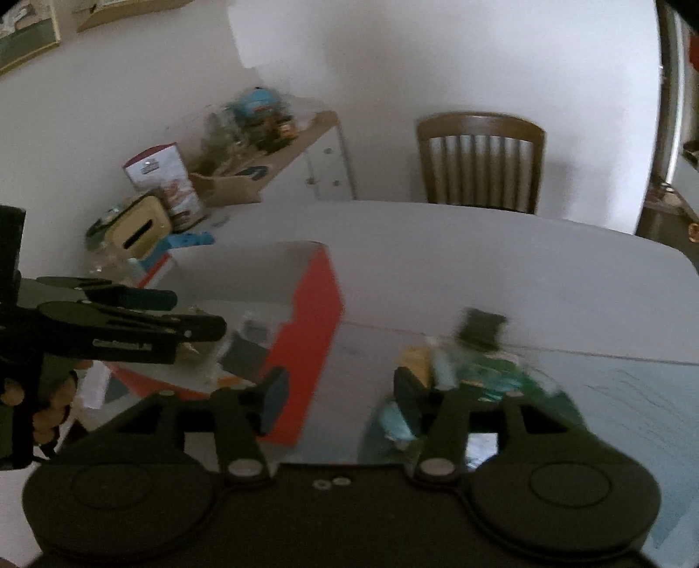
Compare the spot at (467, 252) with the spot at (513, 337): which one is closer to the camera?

Of the spot at (467, 252) and the spot at (513, 337), the lower depth value goes to the spot at (513, 337).

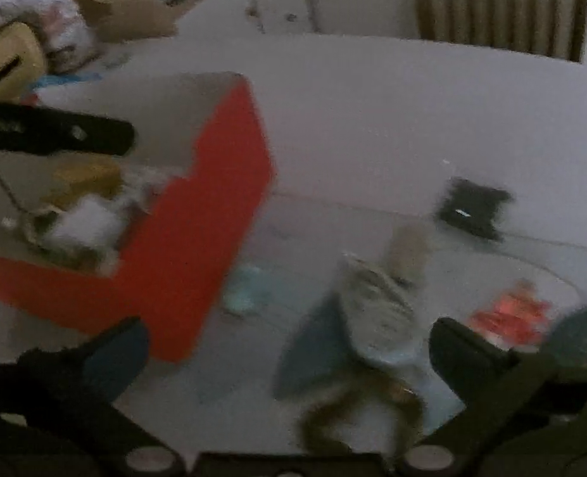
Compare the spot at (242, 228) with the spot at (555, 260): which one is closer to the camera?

Of the spot at (242, 228) and the spot at (555, 260), the lower depth value goes to the spot at (555, 260).

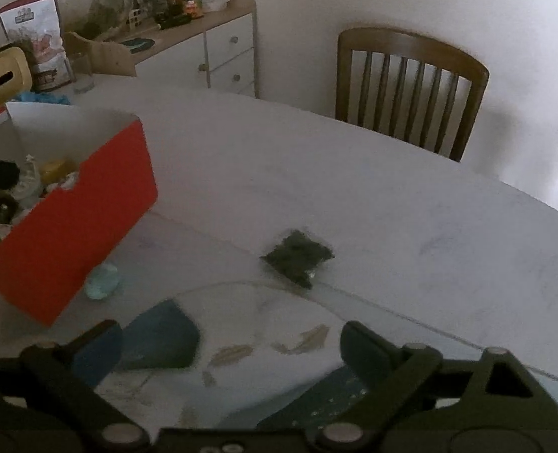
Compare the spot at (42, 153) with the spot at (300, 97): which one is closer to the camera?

Of the spot at (42, 153) and the spot at (300, 97), the lower depth value goes to the spot at (42, 153).

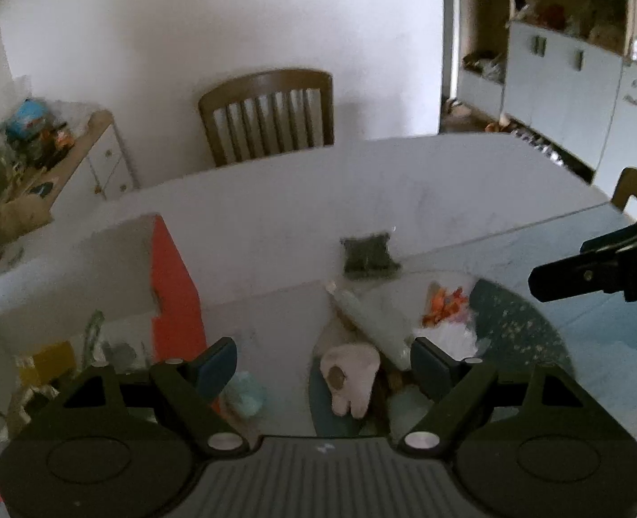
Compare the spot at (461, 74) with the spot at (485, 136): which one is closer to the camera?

Of the spot at (461, 74) and the spot at (485, 136), the lower depth value goes to the spot at (485, 136).

